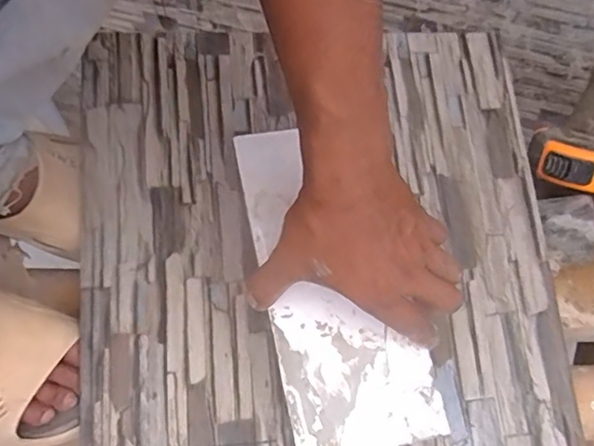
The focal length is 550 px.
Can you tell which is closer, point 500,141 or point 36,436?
point 36,436

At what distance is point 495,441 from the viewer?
1.404 feet

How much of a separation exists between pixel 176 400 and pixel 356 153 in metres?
0.236

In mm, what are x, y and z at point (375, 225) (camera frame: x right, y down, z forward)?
(47, 2, 337)

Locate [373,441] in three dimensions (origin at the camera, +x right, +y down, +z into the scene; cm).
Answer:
(5.3, 15.2, 37.1)

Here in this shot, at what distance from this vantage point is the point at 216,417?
412 mm

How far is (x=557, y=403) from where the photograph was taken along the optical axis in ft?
1.469

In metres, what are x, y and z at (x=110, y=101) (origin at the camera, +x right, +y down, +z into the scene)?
(-0.163, -0.104, 0.501)

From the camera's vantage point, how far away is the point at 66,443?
1.391 ft

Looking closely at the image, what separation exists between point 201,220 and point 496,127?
29.3 cm

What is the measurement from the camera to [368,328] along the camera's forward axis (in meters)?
0.400

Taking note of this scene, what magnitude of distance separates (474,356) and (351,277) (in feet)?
0.580

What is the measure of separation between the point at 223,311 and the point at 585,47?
2.593 feet

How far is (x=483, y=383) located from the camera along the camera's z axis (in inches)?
17.55

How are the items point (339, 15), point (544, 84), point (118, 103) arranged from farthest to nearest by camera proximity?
point (544, 84), point (118, 103), point (339, 15)

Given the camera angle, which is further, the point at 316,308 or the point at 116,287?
the point at 116,287

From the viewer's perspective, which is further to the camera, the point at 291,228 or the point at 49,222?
the point at 49,222

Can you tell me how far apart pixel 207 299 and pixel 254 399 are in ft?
0.290

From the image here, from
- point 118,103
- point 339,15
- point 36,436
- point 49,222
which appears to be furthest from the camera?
point 118,103

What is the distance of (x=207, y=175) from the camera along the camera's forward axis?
1.594 feet

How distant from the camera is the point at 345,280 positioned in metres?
0.346

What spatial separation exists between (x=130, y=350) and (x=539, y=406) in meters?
0.334

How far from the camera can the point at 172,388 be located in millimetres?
417
